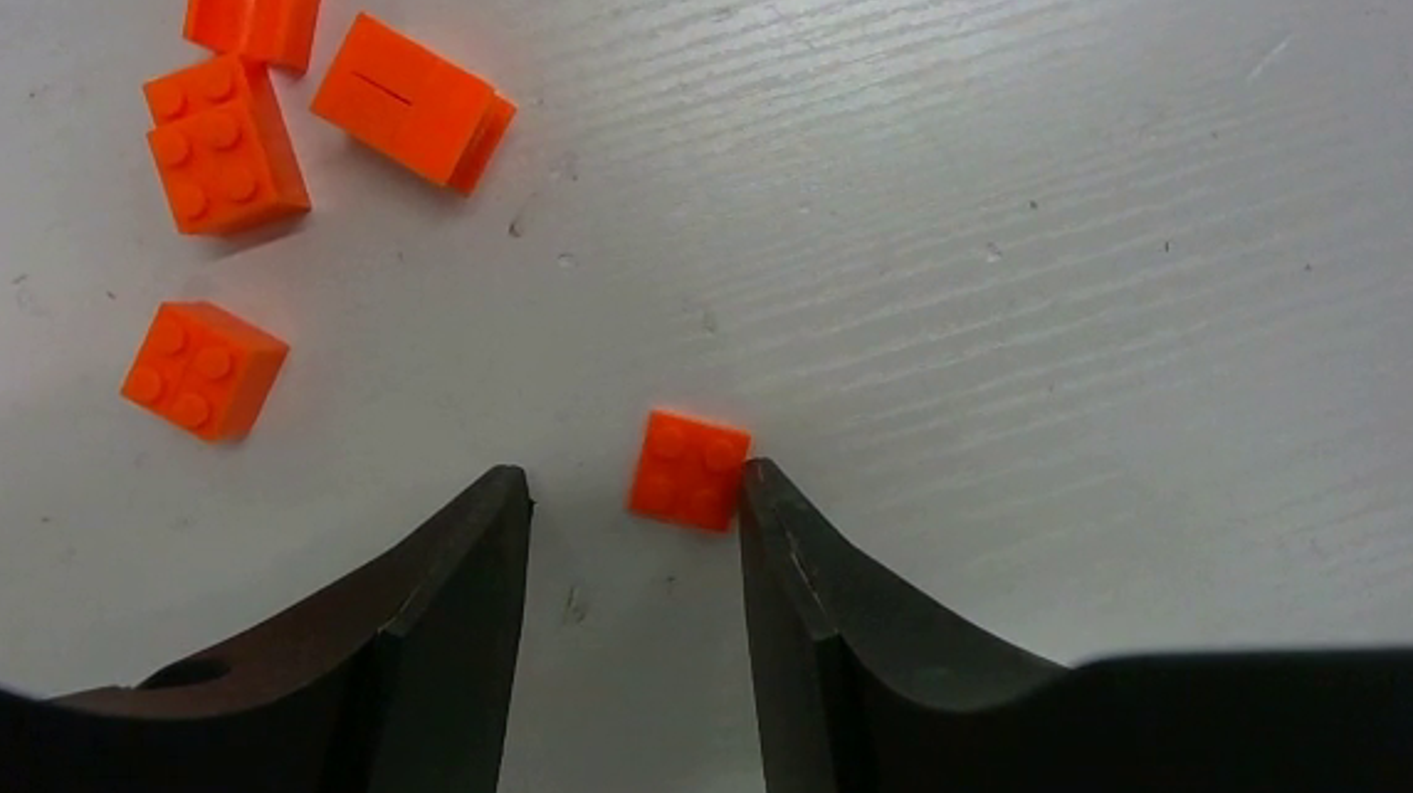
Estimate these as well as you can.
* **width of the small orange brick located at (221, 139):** 1.9 centimeters
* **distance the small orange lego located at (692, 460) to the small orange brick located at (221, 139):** 8.4 centimeters
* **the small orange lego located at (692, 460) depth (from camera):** 15.3 centimeters
